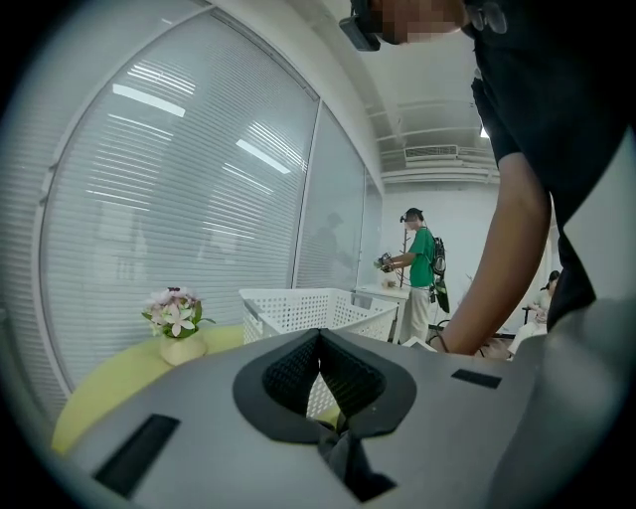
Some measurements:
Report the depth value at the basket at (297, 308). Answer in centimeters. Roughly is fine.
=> Maybe 46 centimeters.
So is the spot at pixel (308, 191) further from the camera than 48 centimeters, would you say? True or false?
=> True.
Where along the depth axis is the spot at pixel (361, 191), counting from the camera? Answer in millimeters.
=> Maybe 1713 millimeters.
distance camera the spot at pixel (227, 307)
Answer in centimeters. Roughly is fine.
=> Its depth is about 58 centimeters.
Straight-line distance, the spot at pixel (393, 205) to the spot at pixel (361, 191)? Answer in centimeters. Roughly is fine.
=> 142 centimeters
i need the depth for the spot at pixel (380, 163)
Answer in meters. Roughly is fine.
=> Looks like 2.45 meters.
